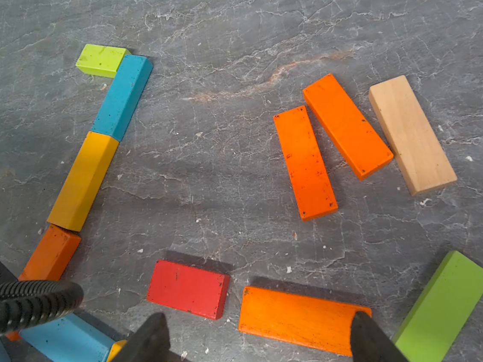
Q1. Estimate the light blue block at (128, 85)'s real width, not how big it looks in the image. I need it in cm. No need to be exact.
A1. 3 centimeters

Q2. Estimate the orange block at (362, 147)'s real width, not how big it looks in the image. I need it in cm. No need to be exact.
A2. 3 centimeters

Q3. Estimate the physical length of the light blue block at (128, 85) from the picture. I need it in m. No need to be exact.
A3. 0.09 meters

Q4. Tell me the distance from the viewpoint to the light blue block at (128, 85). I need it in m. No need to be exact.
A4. 0.31 meters

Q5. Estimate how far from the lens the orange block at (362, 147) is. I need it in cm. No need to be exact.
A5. 23 centimeters

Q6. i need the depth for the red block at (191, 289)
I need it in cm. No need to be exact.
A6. 22 centimeters

